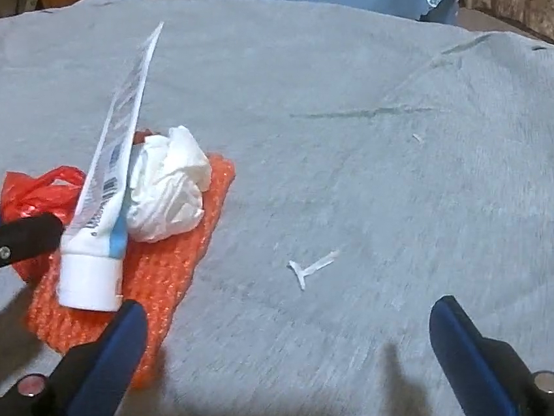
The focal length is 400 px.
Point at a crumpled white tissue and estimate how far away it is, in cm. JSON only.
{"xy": [168, 185], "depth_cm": 15.8}
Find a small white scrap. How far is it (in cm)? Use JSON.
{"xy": [312, 266], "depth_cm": 17.8}
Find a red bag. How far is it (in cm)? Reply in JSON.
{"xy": [41, 191], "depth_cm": 17.7}
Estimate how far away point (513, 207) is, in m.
0.19
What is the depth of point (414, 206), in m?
0.20
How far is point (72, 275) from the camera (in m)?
0.14
